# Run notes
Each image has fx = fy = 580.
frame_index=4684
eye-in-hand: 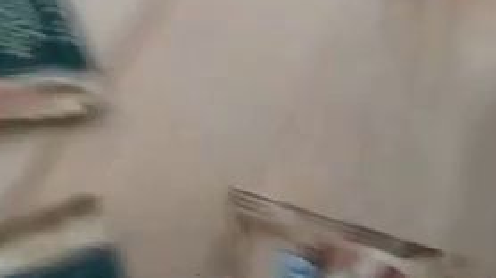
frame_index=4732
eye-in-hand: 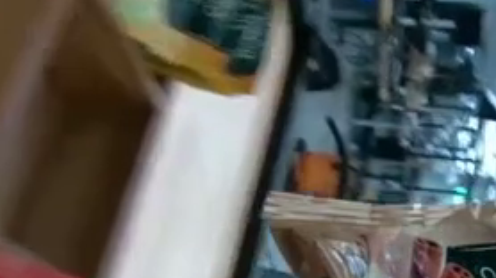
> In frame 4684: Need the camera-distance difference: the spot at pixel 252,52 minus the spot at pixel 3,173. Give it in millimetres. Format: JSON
{"result_mm": 44}
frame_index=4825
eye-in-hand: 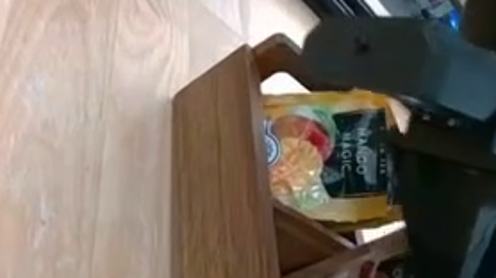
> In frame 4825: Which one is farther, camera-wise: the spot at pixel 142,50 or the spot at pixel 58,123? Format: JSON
{"result": "spot at pixel 142,50"}
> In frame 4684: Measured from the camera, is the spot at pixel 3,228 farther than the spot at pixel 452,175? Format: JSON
{"result": false}
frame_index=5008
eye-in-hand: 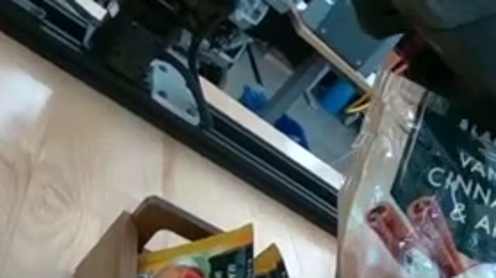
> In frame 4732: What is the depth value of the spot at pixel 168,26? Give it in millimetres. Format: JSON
{"result_mm": 198}
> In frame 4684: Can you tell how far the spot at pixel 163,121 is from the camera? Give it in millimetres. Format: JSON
{"result_mm": 157}
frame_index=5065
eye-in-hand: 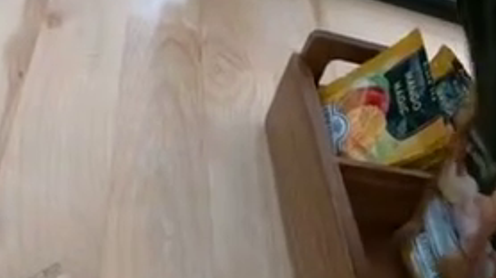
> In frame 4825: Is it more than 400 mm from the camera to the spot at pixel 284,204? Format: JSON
{"result": false}
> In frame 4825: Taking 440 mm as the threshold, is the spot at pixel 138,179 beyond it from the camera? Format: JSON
{"result": false}
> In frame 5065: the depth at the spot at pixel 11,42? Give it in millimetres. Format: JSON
{"result_mm": 327}
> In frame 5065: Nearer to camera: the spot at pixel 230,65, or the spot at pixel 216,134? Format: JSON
{"result": "spot at pixel 216,134"}
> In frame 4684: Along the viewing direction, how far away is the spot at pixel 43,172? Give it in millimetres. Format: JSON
{"result_mm": 139}
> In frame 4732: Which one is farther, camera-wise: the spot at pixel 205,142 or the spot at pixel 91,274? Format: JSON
{"result": "spot at pixel 205,142"}
